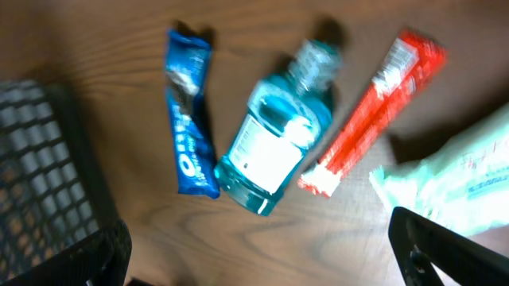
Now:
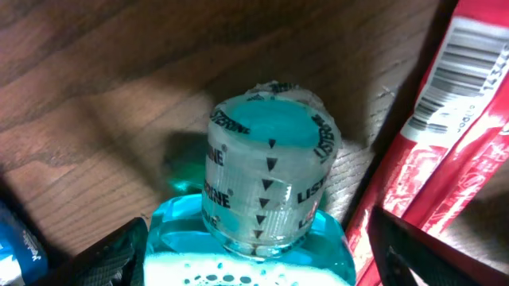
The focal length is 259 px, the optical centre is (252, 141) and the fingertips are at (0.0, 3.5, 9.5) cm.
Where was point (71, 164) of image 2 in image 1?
[240, 56]
